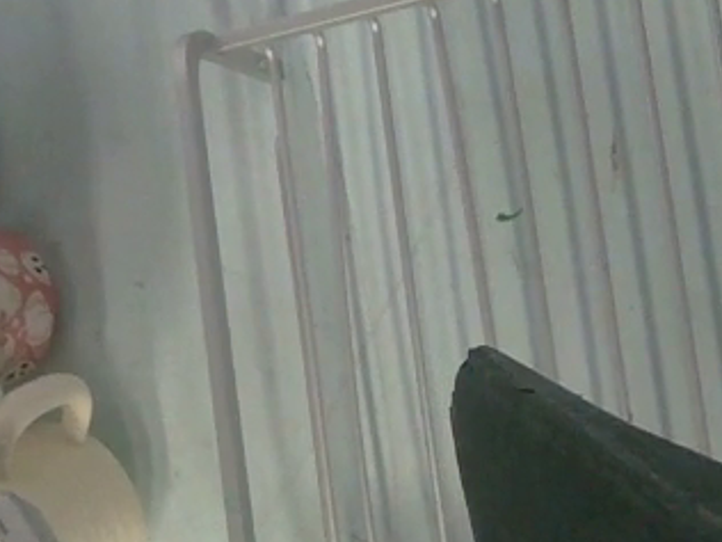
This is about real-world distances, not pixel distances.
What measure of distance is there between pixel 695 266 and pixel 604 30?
0.325 feet

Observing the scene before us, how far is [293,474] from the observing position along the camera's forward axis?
1.534 feet

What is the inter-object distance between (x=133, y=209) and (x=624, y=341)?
23.9 centimetres

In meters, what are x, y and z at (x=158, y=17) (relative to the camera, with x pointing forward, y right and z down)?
(0.485, -0.103, -0.128)

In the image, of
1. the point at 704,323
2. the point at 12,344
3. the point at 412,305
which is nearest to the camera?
the point at 704,323

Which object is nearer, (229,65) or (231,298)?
(229,65)

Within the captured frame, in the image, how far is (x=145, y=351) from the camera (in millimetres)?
494

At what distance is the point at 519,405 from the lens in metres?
0.13

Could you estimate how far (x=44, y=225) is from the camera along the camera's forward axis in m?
0.51

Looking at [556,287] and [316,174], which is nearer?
[556,287]

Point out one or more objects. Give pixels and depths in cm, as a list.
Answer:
- rack (688, 163): 40.6 cm

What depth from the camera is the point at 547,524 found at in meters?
0.12

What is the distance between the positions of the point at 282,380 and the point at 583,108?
7.05 inches

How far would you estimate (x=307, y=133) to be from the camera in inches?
18.10

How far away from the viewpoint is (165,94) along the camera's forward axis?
485mm

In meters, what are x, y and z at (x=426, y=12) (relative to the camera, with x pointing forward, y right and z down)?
(0.439, 0.026, -0.112)

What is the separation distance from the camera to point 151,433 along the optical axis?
495mm

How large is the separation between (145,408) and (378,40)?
0.705ft
